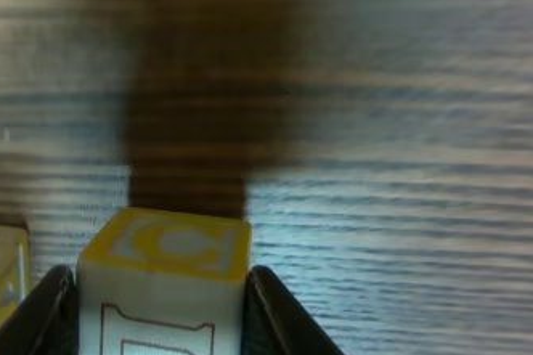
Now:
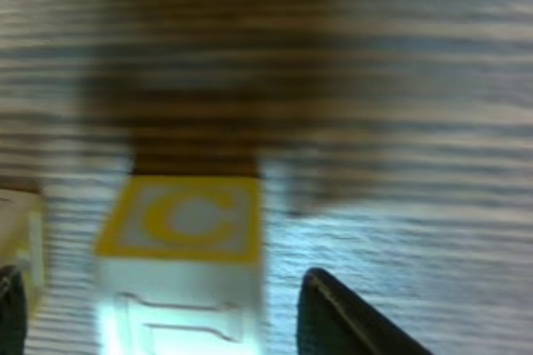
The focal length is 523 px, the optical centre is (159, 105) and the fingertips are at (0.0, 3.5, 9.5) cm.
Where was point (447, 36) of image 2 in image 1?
[393, 86]
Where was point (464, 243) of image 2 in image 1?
[416, 270]
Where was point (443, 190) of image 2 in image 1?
[396, 223]
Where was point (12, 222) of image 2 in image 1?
[1, 256]
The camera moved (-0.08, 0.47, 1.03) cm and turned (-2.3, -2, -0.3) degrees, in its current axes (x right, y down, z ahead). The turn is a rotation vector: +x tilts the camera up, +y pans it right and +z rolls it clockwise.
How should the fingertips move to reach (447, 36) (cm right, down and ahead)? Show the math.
Same point in image 1: (393, 86)
Lens distortion: small
Corrected for the turn = (393, 86) rotated by (2.3, 2, 0.3) degrees = (416, 66)
Disparity in x = 416 - 447 = -31 px
Pixels from centre = 416 - 159 = 257 px
Depth = (focal length · move right - pixels from centre · move ahead) / disparity = (523 · (-0.08) - 257 · 1.03) / (-31) = (-41.84 - 264.71) / (-31) = -306.55 / (-31) = 9.9 cm
Right of the camera = (x - centre x) · depth / focal length = (447 - 159) · 9.9 / 523 = 5.5 cm
Down from the camera = (y - centre y) · depth / focal length = (36 - 105) · 9.9 / 523 = -1.3 cm
Offset = (right, down, depth) - fingertips = (5.5, -1.3, 9.9) - (0.0, 3.5, 9.5) = (5.5, -4.8, 0.4) cm
Between the fingers? no
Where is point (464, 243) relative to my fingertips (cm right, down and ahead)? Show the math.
Same point in image 1: (416, 270)
Lens distortion: small
Corrected for the turn = (416, 270) rotated by (2.3, 2, 0.3) degrees = (435, 251)
Disparity in x = 435 - 464 = -29 px
Pixels from centre = 435 - 159 = 276 px
Depth = (focal length · move right - pixels from centre · move ahead) / disparity = (523 · (-0.08) - 276 · 1.03) / (-29) = (-41.84 - 284.28) / (-29) = -326.12 / (-29) = 11.2 cm
Right of the camera = (x - centre x) · depth / focal length = (464 - 159) · 11.2 / 523 = 6.5 cm
Down from the camera = (y - centre y) · depth / focal length = (243 - 105) · 11.2 / 523 = 3.0 cm
Offset = (right, down, depth) - fingertips = (6.5, 3.0, 11.2) - (0.0, 3.5, 9.5) = (6.5, -0.5, 1.7) cm
Between the fingers? no
